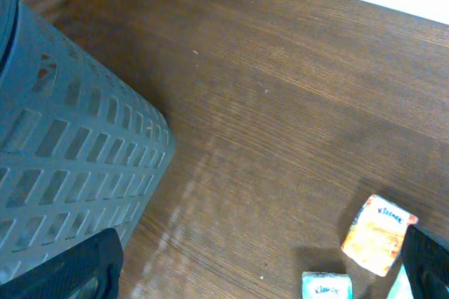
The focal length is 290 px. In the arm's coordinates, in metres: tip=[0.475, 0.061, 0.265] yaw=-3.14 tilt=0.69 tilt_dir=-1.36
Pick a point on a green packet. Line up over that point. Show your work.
Green packet: at (325, 285)
Going straight down, the gripper lands at: (298, 214)
Gap right in the picture ~ 0.030 m
Gap up in the picture ~ -0.075 m
Picture right, in the arm's axes = (cos(yaw), sin(yaw)) = (cos(-3.14), sin(-3.14)) = (-1.000, -0.002)
Picture up, in the arm's axes = (-sin(yaw), cos(yaw)) = (0.002, -1.000)
Move = gap right * picture right + gap up * picture up = 0.030 * (-1.000, -0.002) + (-0.075) * (0.002, -1.000) = (-0.030, 0.075) m
New position = tip + move = (0.475, 0.061) + (-0.030, 0.075) = (0.445, 0.136) m
Distance to move = sqrt((-0.030)**2 + 0.075**2) = 0.081 m
Lined up to begin with (within 0.02 m)? 0.081 >= 0.02, so no
